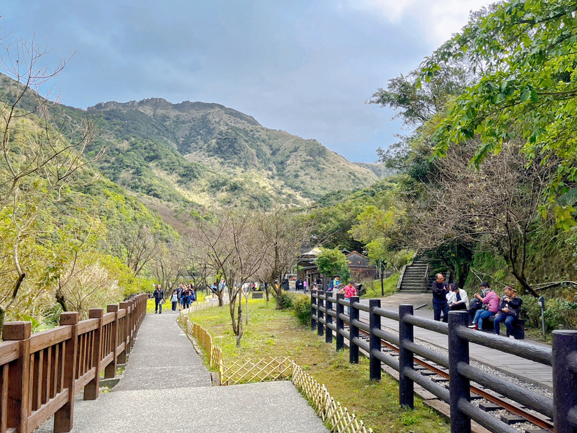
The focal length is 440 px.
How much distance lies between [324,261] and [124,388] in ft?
79.2

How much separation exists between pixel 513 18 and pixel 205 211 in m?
38.6

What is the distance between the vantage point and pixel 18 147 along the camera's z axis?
778cm

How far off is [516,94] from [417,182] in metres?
17.9

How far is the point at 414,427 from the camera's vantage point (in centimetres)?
444

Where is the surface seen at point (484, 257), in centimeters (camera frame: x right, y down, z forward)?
(830, 174, 1870)

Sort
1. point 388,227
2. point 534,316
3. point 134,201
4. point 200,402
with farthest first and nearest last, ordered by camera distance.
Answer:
point 134,201
point 388,227
point 534,316
point 200,402

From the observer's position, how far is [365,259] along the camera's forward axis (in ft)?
132

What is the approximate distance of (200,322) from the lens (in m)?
17.9

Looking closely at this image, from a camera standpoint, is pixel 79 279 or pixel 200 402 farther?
pixel 79 279

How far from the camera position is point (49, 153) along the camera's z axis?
19.9 feet

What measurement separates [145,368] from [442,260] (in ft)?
58.5

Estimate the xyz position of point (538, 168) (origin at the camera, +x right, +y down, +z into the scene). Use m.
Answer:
(7.99, -1.52, 14.05)

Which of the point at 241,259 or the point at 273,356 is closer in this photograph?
the point at 273,356

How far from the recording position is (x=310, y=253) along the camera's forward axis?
3854cm

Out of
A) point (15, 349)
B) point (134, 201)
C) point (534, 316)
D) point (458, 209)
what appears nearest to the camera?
point (15, 349)

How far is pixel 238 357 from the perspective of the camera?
9.38 metres

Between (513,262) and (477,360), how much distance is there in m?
5.17

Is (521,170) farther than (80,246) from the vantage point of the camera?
Yes

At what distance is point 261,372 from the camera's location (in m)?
7.12

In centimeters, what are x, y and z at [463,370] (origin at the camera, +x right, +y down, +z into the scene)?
(147, 129, 369)

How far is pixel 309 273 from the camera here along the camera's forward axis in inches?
1482

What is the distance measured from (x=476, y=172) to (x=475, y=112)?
31.8 ft
